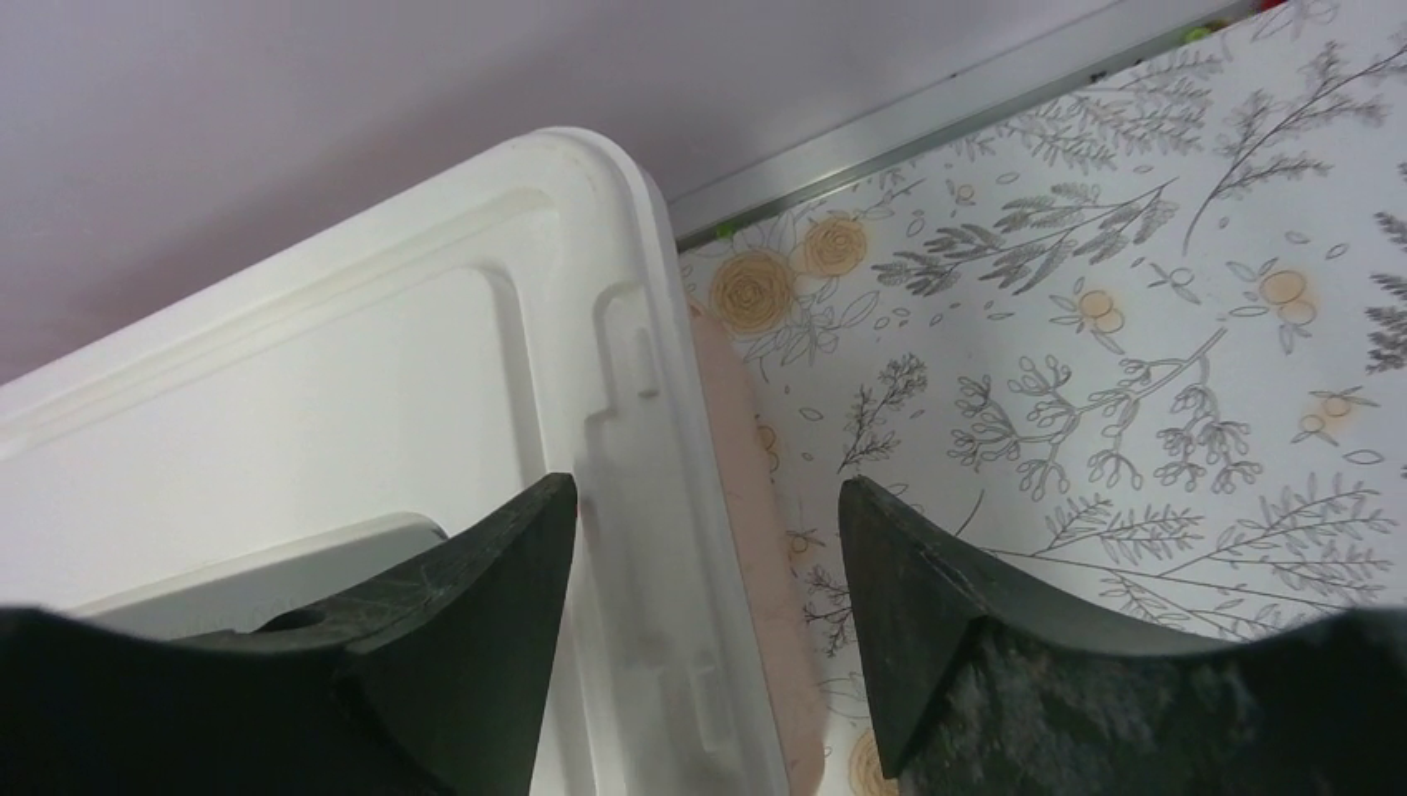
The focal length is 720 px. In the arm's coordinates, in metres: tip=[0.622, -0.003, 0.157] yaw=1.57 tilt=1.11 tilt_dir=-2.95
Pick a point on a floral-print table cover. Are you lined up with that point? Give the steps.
Floral-print table cover: at (1072, 327)
Spot straight below the gripper: (708, 494)
Offset right in the picture ≈ 0.088 m
Offset up in the picture ≈ 0.070 m
Picture right, in the arm's axes = (cos(yaw), sin(yaw)) = (cos(1.57), sin(1.57)) = (0.001, 1.000)
Picture up, in the arm's axes = (-sin(yaw), cos(yaw)) = (-1.000, 0.001)
Move = offset right * picture right + offset up * picture up = 0.088 * (0.001, 1.000) + 0.070 * (-1.000, 0.001) = (-0.070, 0.088) m
Target = tip + move = (0.622, -0.003) + (-0.070, 0.088) = (0.552, 0.085) m
Length of the move = sqrt((-0.070)^2 + 0.088^2) = 0.112 m
Lined up (within 0.02 m)? 0.112 >= 0.02, so no
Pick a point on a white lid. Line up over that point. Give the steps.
White lid: at (442, 355)
Spot straight below the gripper: (708, 494)
Offset right in the picture ≈ -0.068 m
Offset up in the picture ≈ 0.036 m
Picture right, in the arm's axes = (cos(yaw), sin(yaw)) = (cos(1.57), sin(1.57)) = (0.001, 1.000)
Picture up, in the arm's axes = (-sin(yaw), cos(yaw)) = (-1.000, 0.001)
Move = offset right * picture right + offset up * picture up = -0.068 * (0.001, 1.000) + 0.036 * (-1.000, 0.001) = (-0.036, -0.068) m
Target = tip + move = (0.622, -0.003) + (-0.036, -0.068) = (0.586, -0.071) m
Length of the move = sqrt((-0.036)^2 + (-0.068)^2) = 0.077 m
Lined up before the move (within 0.02 m)? 0.077 >= 0.02, so no
